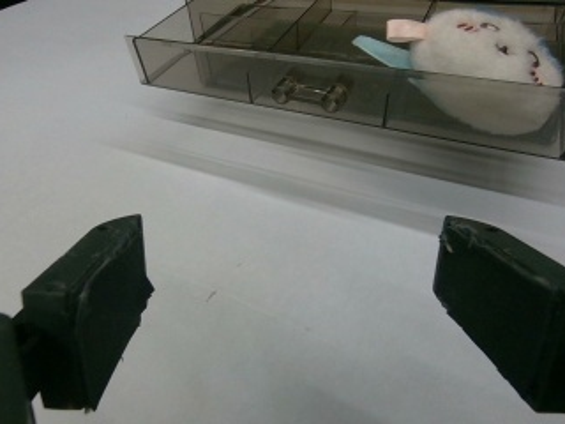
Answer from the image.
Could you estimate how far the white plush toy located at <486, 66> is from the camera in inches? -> 6.2
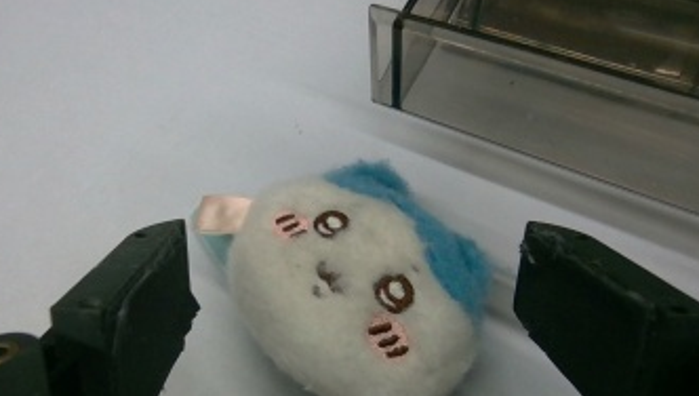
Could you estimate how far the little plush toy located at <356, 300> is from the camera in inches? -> 3.7
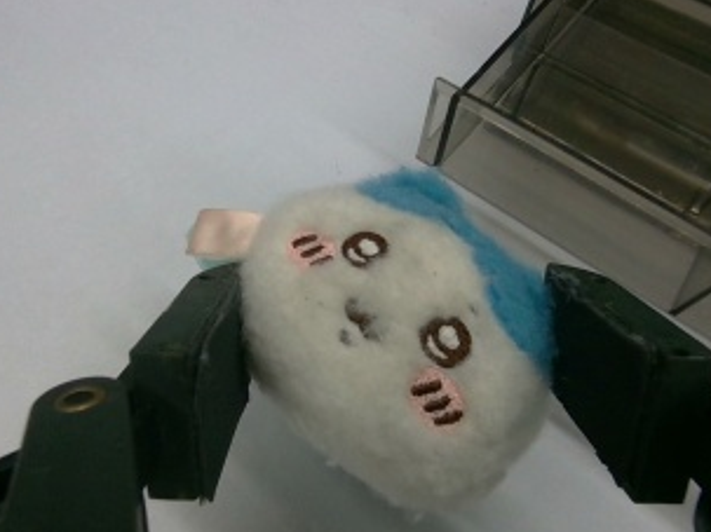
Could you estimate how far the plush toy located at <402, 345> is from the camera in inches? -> 2.7
